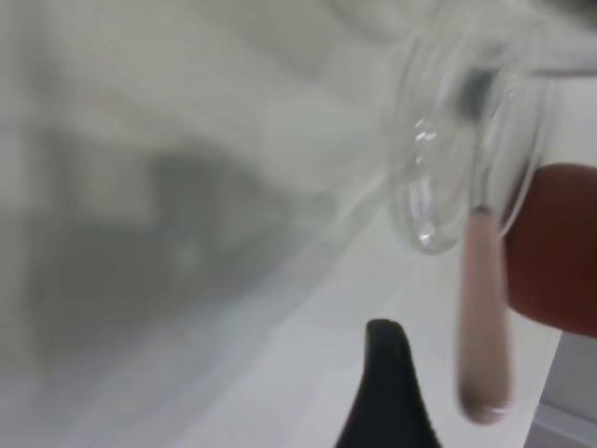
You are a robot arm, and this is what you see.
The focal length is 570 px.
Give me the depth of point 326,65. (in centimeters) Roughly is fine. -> 15cm
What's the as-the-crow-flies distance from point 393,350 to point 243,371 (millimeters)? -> 60mm
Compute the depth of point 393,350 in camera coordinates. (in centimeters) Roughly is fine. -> 11cm
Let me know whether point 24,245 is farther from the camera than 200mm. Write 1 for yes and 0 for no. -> 0
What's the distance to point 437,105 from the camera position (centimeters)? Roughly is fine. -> 21cm
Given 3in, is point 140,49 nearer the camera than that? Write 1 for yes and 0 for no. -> 0
